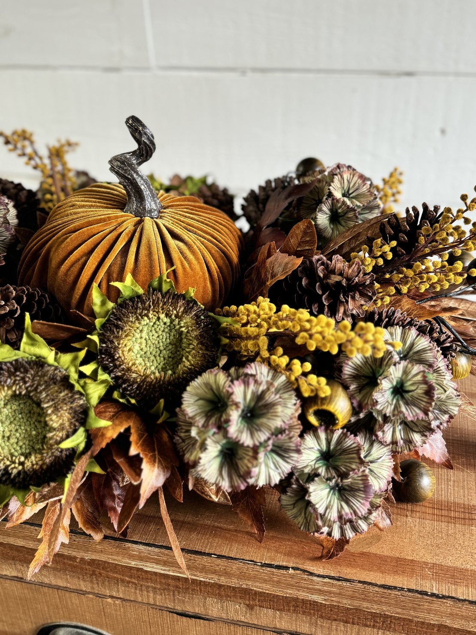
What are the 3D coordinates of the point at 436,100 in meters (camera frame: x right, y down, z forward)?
(0.32, -0.35, 0.98)

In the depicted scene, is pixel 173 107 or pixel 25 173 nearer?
pixel 173 107

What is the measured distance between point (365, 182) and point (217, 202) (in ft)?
0.56

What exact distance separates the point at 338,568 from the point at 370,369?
0.48 feet

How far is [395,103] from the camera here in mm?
1000

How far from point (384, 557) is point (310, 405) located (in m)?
0.13

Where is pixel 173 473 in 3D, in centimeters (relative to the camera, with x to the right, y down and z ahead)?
(-4, 10, 42)

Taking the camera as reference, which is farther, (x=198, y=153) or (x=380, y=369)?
(x=198, y=153)

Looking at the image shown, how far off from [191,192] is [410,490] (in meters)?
0.36

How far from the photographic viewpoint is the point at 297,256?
474 millimetres

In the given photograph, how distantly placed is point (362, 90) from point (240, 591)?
2.67 feet

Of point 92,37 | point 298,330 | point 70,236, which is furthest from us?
point 92,37

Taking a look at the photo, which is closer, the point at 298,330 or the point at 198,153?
the point at 298,330

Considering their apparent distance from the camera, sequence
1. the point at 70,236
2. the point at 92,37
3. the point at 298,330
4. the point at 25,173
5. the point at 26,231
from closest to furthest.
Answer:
the point at 298,330, the point at 70,236, the point at 26,231, the point at 92,37, the point at 25,173

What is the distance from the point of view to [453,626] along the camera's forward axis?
0.41 meters

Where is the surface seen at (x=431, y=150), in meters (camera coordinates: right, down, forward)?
(0.32, -0.28, 1.03)

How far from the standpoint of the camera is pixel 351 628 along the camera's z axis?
445 mm

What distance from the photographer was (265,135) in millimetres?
1081

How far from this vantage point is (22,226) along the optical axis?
586 mm

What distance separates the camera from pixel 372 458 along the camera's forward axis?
399mm

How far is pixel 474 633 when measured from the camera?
408mm

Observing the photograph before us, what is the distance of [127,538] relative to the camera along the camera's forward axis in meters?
0.45

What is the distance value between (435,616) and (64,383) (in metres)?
0.28
